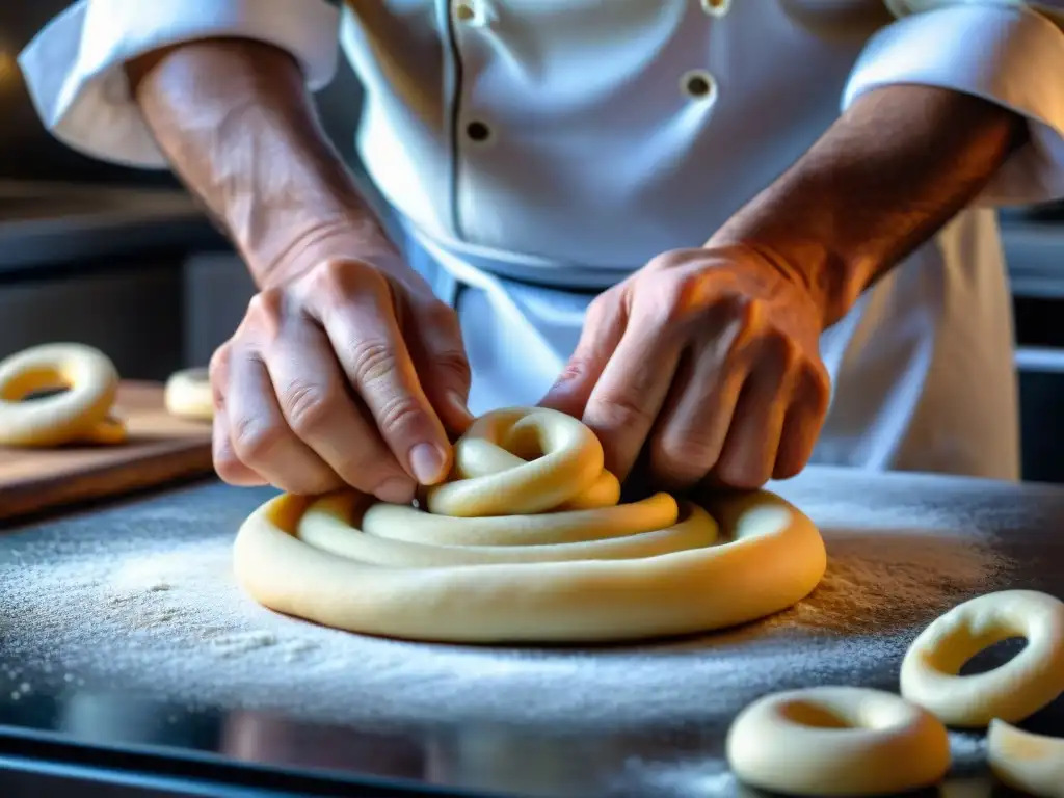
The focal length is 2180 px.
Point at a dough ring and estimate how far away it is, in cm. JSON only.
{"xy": [528, 549], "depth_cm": 84.8}
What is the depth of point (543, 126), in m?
1.110
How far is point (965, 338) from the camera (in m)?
1.156
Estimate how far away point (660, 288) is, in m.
0.884
